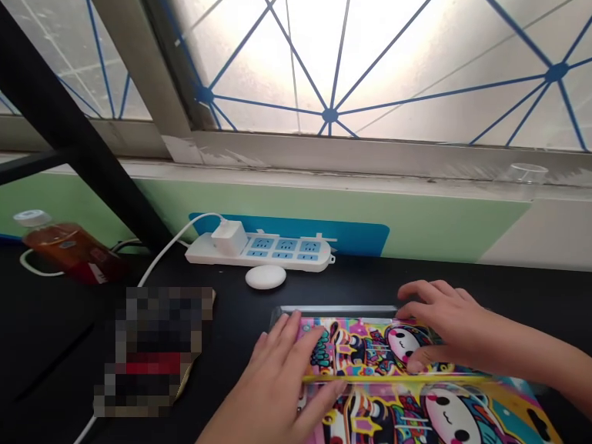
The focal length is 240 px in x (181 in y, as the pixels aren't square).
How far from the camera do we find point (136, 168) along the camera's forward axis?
1.440 ft

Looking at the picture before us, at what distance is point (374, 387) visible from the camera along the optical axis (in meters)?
0.24

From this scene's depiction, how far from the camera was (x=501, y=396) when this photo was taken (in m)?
0.22

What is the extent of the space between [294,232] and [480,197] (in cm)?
30.6

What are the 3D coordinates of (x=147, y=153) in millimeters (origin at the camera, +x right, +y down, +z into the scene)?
(-262, -161, 487)

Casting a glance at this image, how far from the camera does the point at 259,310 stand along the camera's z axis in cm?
36.1

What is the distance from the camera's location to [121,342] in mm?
268

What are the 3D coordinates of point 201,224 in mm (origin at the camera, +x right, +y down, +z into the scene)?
(-172, 7, 479)

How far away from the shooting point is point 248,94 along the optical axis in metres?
0.34

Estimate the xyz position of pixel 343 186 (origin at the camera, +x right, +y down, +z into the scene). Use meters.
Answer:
(0.071, -0.068, 0.353)

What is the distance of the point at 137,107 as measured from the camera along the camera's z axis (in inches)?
16.92

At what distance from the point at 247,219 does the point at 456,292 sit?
34.9cm

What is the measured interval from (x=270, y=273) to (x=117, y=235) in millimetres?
348

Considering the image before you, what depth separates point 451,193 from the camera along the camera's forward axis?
33.1 cm

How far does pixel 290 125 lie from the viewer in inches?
14.49

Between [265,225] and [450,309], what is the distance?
32.7 centimetres

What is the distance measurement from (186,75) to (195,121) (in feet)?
0.23
